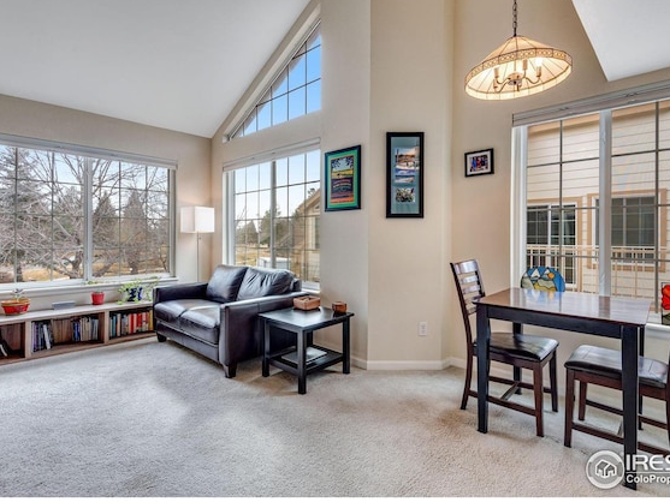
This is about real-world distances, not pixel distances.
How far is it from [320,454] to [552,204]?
242cm

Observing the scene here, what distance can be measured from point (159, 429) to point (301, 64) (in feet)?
12.4

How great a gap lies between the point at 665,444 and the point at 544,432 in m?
0.62

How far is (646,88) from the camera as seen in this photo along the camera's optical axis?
7.33ft

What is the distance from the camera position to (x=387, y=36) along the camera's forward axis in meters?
3.09

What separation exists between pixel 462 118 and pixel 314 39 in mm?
1963

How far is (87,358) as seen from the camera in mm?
3489

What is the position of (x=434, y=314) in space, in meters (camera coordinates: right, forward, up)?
(0.87, 3.09, -0.55)

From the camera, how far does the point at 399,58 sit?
307 centimetres

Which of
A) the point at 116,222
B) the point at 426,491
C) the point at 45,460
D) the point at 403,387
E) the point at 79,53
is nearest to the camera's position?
the point at 426,491

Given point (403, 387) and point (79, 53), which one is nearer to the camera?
point (403, 387)

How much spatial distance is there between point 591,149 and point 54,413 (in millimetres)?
4099

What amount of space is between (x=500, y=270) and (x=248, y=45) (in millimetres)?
3544

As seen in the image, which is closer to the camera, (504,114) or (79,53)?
(504,114)

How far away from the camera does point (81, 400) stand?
259cm

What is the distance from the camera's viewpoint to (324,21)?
357 cm

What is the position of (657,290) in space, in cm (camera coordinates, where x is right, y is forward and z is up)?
(215, 232, -26)

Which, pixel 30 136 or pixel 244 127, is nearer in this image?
pixel 30 136

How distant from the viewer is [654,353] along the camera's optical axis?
7.29 ft

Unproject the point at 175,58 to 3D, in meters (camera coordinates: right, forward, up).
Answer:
(-1.67, 3.86, 2.02)

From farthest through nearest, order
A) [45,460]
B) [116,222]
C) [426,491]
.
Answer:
[116,222]
[45,460]
[426,491]

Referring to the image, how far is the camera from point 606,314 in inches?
69.8

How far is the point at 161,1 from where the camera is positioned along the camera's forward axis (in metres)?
3.31
